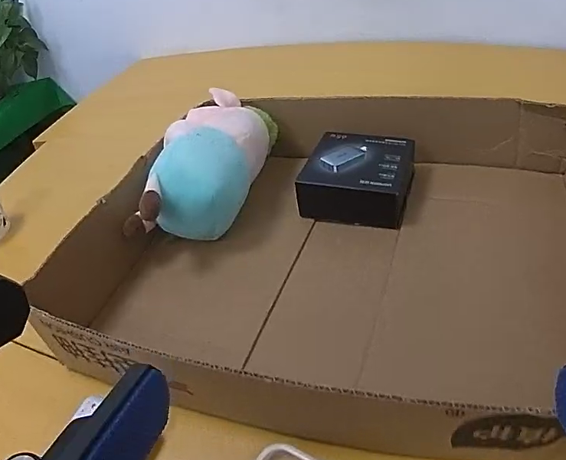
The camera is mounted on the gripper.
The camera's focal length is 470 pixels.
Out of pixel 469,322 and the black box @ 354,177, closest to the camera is pixel 469,322.
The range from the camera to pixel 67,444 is 8.0 cm.
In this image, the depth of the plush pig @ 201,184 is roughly 41.6 cm.
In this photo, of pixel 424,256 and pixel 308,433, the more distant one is pixel 424,256.
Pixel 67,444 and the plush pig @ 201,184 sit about 34.6 cm from each other.
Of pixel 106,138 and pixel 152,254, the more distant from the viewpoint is pixel 106,138.
